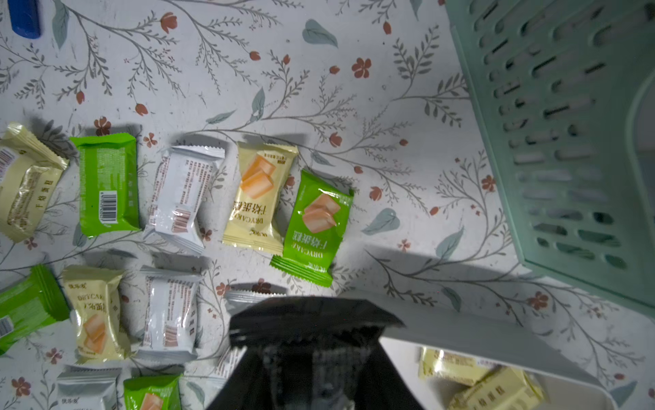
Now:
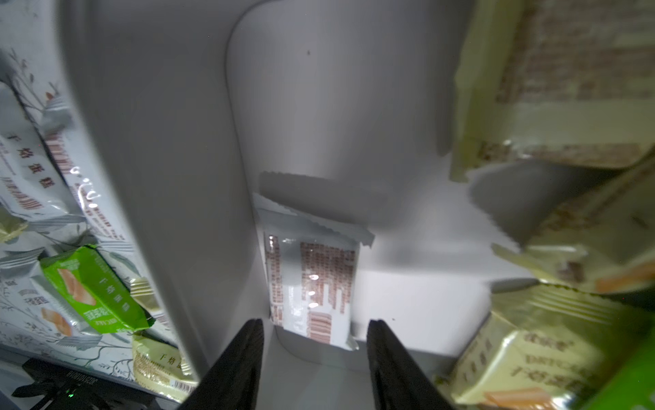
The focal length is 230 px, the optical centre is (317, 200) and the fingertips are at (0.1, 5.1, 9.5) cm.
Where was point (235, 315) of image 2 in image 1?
out of view
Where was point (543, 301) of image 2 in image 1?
out of view
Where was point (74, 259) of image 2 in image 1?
[171, 386]
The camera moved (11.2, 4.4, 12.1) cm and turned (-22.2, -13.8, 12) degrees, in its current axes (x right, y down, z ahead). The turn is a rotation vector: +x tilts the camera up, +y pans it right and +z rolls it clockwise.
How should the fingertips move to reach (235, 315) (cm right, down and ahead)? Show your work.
In image 1: out of view, so can't triangulate
Depth by eye ≈ 10.2 cm
Right of the camera ≈ -3.6 cm
Down from the camera ≈ 4.7 cm
Offset = (right, down, depth) - fingertips = (-3.6, 4.7, 10.2) - (0.1, 5.1, 9.5) = (-3.7, -0.4, 0.7) cm
Would the fingertips close on that exact spot? maybe
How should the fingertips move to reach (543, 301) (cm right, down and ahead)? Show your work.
In image 1: out of view, so can't triangulate
Depth by eye ≈ 8.9 cm
Right of the camera ≈ 8.9 cm
Down from the camera ≈ 3.7 cm
Offset = (right, down, depth) - fingertips = (8.9, 3.7, 8.9) - (0.1, 5.1, 9.5) = (8.8, -1.4, -0.6) cm
Would the fingertips close on that exact spot? no
